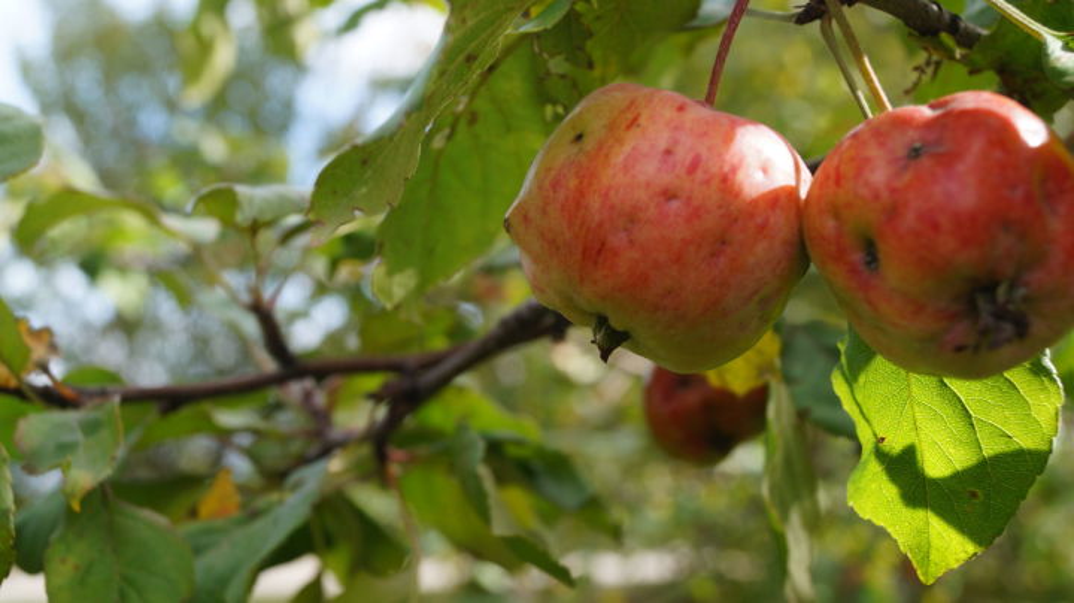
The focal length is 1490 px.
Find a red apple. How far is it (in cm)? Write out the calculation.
Location: (663, 224)
Edge pixels: (531, 167), (794, 284)
Size in pixels = √((794 - 531)² + (284 - 167)²) = 288 px
True size ≈ 5.5 cm
Depth = focal length × true size / size in pixels = 1490 × 5.5 / 288 = 28.5 cm
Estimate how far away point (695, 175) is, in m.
0.29
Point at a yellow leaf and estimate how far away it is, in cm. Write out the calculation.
Location: (749, 367)
Edge pixels: (716, 387), (779, 347)
Size in pixels = √((779 - 716)² + (387 - 347)²) = 75 px
True size ≈ 2.0 cm
Depth = focal length × true size / size in pixels = 1490 × 2.0 / 75 = 39.7 cm
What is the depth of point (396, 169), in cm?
30.2
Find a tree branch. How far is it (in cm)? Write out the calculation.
Location: (458, 364)
Edge pixels: (370, 433), (552, 311)
Size in pixels = √((552 - 370)² + (433 - 311)²) = 219 px
True size ≈ 6.3 cm
Depth = focal length × true size / size in pixels = 1490 × 6.3 / 219 = 42.9 cm
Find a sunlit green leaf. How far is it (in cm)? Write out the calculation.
Location: (464, 181)
Edge pixels: (387, 303), (536, 61)
Size in pixels = √((536 - 387)² + (303 - 61)²) = 284 px
True size ≈ 7.2 cm
Depth = focal length × true size / size in pixels = 1490 × 7.2 / 284 = 37.8 cm
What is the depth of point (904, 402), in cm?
32.4
